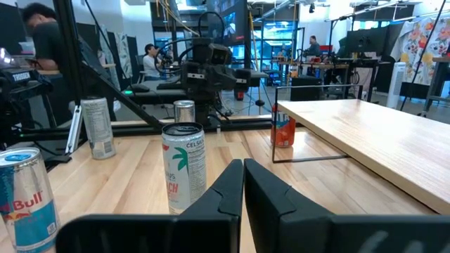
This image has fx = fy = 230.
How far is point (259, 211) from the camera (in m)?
0.078
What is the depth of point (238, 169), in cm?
9.2
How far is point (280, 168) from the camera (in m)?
0.526
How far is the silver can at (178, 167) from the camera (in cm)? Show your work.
Actual size ≈ 5.4 cm
Opposite edges: (164, 169), (205, 166)
Size in the image = √((205 − 164)² + (169 − 166)²) = 41 px
Depth = focal length × actual size / size in the image = 230 × 5.4 / 41 = 30.3 cm
